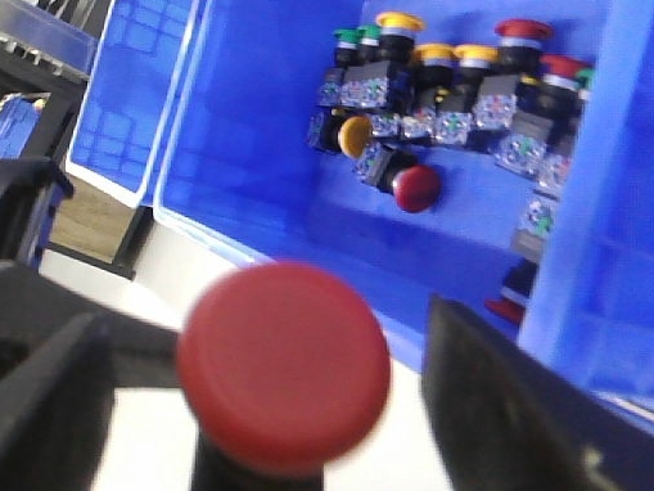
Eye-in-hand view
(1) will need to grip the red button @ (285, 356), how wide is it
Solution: Approximately 4cm
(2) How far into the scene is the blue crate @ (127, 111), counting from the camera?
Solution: Approximately 98cm
